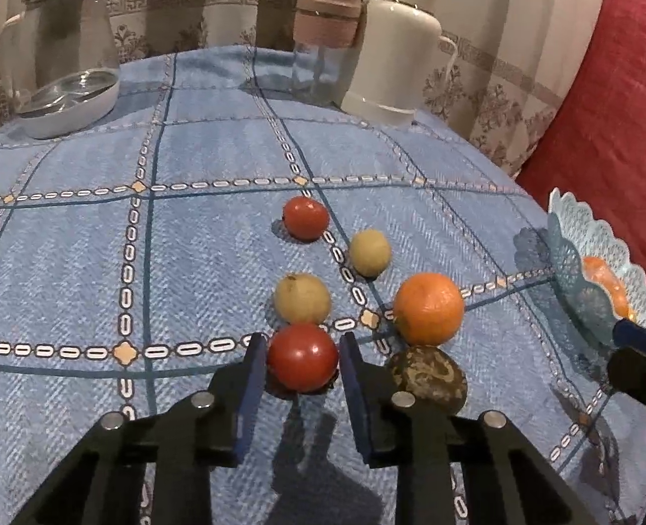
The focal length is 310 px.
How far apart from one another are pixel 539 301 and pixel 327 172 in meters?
0.215

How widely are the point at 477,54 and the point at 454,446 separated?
87.3 centimetres

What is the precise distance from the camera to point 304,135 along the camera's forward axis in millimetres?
294

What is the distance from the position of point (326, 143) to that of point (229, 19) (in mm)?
302

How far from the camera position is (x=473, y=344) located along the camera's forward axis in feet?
0.547

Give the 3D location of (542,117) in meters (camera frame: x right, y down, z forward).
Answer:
(0.770, -0.494, 0.770)

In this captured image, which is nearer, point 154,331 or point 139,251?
point 154,331

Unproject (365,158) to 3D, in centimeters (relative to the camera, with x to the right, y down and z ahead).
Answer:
(4.3, -10.2, 28.9)

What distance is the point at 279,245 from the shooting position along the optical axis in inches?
7.39

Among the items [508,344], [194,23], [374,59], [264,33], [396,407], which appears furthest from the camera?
[264,33]

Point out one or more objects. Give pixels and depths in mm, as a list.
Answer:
- cloth [57, 258]: 134 mm

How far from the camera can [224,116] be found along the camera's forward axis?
298 mm

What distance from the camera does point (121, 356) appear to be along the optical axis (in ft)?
0.374

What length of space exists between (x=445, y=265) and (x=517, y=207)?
20.4 centimetres

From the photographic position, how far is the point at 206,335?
0.444 ft

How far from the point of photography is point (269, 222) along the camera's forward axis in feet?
0.656

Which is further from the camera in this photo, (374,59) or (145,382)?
(374,59)

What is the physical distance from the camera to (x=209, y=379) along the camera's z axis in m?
0.121
